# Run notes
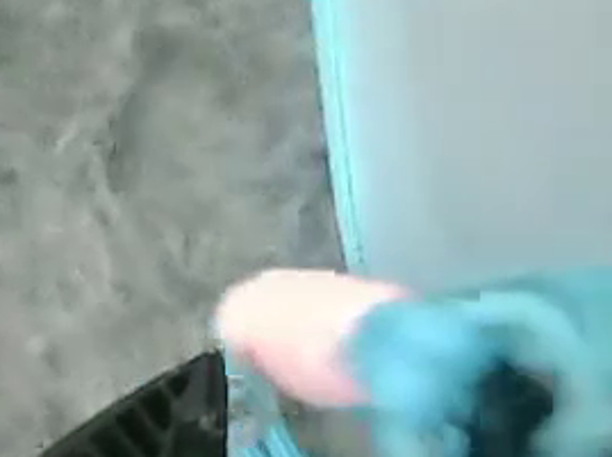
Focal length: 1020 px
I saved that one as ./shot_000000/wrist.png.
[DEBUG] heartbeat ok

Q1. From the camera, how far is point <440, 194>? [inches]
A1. The depth is 7.8 inches.

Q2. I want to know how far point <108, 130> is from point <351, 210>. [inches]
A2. About 1.9 inches, straight-line.

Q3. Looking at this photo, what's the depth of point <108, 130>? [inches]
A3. I'd say 7.7 inches.

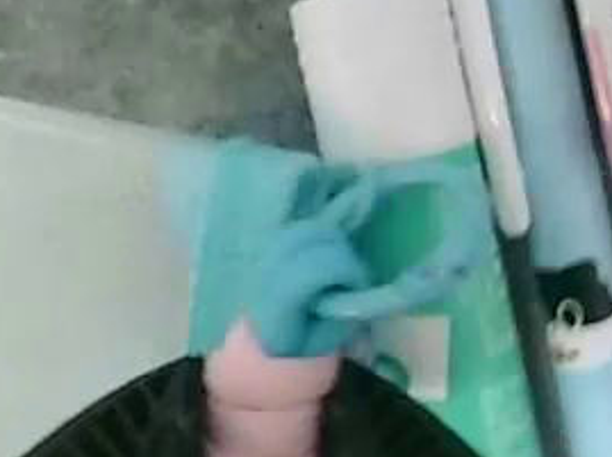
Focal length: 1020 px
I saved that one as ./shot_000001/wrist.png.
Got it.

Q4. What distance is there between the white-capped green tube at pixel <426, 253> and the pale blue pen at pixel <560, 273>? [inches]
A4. ~0.7 inches

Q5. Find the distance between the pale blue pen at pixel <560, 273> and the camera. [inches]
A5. That's 5.4 inches.

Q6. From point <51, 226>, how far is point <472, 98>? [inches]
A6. Straight line: 2.9 inches.

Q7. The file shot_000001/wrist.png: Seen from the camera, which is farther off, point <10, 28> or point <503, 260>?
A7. Point <10, 28> is farther.

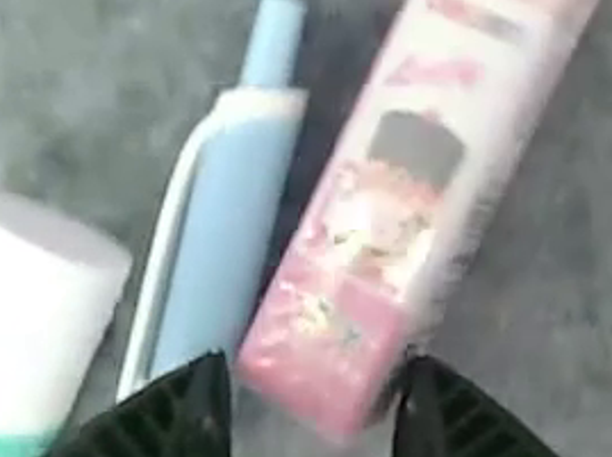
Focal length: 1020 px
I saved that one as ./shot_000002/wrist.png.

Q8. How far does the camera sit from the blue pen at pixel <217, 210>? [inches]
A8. The blue pen at pixel <217, 210> sits about 5.1 inches away.

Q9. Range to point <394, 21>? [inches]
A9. About 5.2 inches.

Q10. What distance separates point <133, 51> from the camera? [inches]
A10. 5.2 inches from the camera.

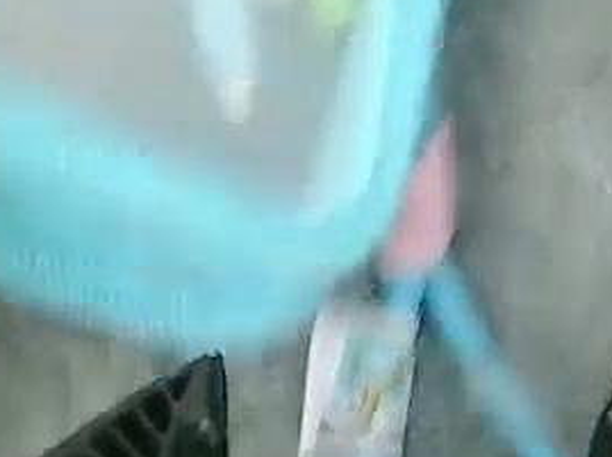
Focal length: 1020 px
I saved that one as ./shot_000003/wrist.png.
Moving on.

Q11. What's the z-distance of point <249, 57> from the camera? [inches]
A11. It's roughly 7.8 inches from the lens.

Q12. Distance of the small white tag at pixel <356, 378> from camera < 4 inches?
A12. No.

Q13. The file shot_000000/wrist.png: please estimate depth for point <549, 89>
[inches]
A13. About 7.9 inches from the camera.

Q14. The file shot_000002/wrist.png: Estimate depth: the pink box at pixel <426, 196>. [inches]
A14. Approximately 4.7 inches.

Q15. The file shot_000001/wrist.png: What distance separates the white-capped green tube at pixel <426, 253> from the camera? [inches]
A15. Roughly 5.3 inches from the viewpoint.

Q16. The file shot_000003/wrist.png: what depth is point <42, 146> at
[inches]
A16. I'd estimate 6.0 inches.

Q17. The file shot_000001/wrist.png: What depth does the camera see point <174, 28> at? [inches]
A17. Around 6.2 inches.

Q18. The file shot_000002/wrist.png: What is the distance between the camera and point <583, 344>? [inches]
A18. Roughly 5.4 inches from the viewpoint.

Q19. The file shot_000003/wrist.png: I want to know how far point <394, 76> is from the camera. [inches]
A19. It's roughly 7.2 inches from the lens.

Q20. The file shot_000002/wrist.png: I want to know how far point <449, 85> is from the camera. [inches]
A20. 4.6 inches.

